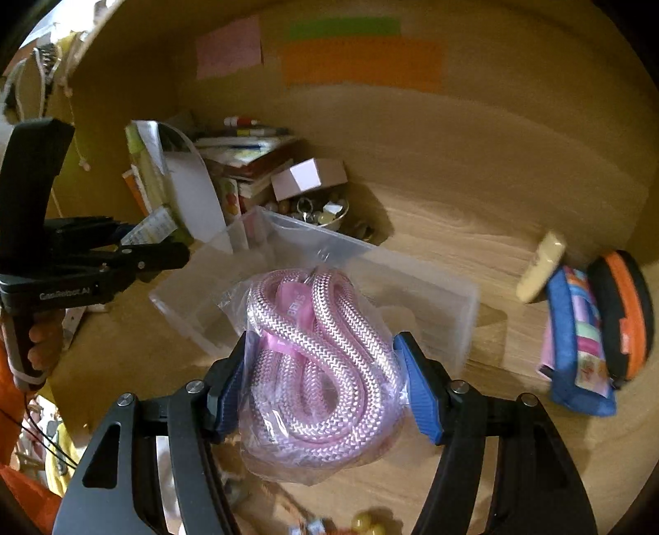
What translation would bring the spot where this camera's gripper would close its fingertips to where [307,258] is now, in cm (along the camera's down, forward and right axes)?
(-5.4, 16.7, -2.3)

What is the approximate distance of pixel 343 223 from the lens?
13.65 inches

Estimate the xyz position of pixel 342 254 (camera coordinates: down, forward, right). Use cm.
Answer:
(-2.0, 25.7, 1.7)

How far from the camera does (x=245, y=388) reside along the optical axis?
8.7cm

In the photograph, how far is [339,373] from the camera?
3.67 inches

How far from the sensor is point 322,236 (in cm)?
25.5

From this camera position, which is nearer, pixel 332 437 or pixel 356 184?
pixel 332 437

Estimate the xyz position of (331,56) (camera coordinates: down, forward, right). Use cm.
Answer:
(-25.9, 22.2, 0.7)

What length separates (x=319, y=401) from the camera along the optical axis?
3.49 inches

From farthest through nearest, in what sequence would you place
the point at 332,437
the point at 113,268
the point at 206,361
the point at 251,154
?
1. the point at 251,154
2. the point at 206,361
3. the point at 113,268
4. the point at 332,437

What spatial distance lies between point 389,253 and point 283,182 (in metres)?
0.162

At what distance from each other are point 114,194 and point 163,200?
117 millimetres

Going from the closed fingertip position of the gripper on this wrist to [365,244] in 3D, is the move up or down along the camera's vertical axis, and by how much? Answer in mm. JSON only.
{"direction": "up", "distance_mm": 63}

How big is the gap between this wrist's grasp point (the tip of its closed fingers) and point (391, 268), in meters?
0.127

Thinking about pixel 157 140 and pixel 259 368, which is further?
pixel 157 140

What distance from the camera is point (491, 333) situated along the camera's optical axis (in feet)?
0.778

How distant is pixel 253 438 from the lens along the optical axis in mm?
77

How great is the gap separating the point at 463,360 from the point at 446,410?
0.334ft

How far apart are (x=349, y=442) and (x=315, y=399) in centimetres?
2.2

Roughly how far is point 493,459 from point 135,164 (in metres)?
0.542

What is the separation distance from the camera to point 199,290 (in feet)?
0.808

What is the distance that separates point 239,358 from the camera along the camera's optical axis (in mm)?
89

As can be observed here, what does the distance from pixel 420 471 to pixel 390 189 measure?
319 millimetres

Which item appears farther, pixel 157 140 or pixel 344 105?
pixel 344 105

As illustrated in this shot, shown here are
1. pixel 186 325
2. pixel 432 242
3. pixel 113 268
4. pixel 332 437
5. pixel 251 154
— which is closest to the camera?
pixel 332 437

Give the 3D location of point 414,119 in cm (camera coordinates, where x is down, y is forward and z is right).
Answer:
(-17.5, 23.9, 10.2)

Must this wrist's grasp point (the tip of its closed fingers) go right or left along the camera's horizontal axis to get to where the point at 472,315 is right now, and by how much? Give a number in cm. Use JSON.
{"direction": "right", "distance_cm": 11.4}
